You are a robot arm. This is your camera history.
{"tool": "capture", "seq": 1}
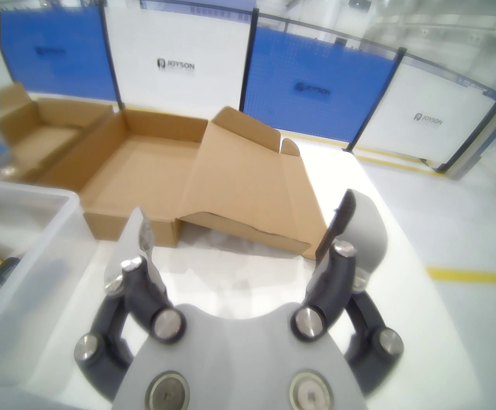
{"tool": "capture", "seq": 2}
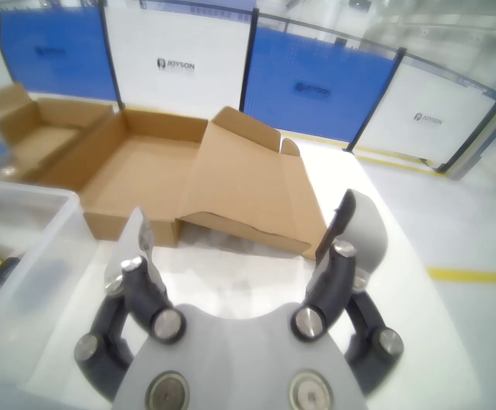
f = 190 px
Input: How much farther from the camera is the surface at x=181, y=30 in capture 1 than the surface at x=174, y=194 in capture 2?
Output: 54.6 inches
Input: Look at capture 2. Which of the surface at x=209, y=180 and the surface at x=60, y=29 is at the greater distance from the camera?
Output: the surface at x=60, y=29
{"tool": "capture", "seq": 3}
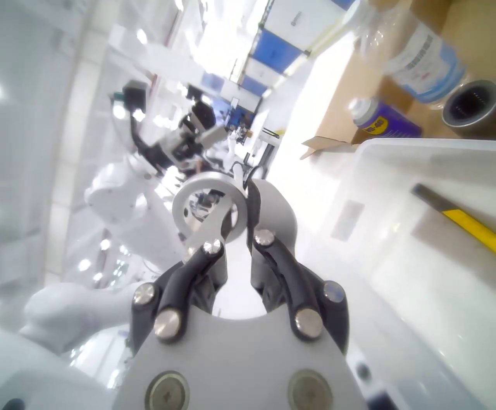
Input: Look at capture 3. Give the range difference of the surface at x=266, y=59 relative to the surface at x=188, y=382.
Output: around 159.3 inches
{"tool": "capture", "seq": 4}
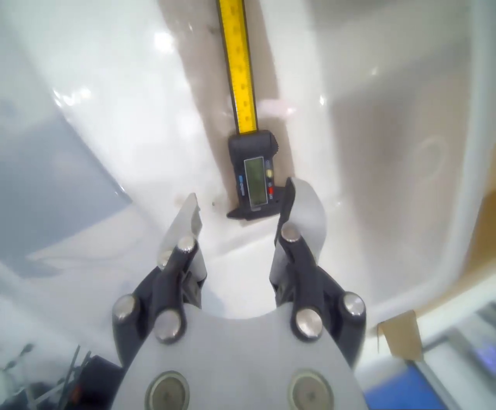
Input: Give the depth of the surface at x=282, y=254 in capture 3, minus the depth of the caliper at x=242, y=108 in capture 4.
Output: -1.7 inches
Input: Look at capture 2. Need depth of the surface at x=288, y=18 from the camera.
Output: around 64.9 inches
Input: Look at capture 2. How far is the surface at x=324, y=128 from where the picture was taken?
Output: around 92.5 inches
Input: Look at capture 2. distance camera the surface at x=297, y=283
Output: around 10.9 inches
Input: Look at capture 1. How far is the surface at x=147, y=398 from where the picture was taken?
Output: around 1.8 inches
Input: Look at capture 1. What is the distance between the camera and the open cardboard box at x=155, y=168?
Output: around 16.1 inches
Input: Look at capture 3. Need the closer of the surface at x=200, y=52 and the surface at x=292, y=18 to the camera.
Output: the surface at x=292, y=18
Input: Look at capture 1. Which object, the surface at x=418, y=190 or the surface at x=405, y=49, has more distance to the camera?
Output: the surface at x=418, y=190
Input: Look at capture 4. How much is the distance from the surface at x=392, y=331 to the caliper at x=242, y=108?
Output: around 14.1 inches
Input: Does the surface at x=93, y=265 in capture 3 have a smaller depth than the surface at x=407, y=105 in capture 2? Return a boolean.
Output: false
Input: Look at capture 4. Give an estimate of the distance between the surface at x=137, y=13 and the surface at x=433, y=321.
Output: around 27.3 inches
